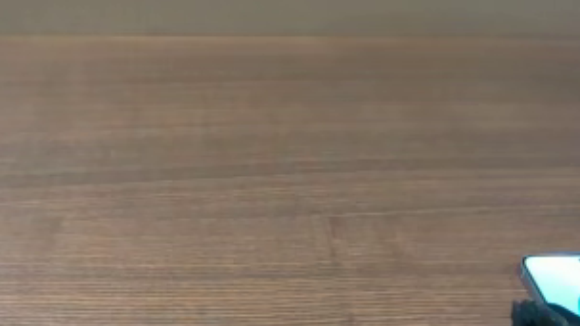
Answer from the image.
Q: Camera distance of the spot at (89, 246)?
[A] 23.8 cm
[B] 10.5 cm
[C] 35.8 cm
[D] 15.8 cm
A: [C]
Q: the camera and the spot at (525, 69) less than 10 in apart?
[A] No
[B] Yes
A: [A]
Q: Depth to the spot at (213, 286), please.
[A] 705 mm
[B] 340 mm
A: [B]
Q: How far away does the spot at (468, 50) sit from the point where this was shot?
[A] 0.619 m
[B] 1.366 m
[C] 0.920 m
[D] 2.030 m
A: [A]
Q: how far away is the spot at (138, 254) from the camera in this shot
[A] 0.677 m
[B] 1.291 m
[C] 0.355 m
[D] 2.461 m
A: [C]
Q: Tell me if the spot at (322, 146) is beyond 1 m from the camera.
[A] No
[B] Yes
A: [A]
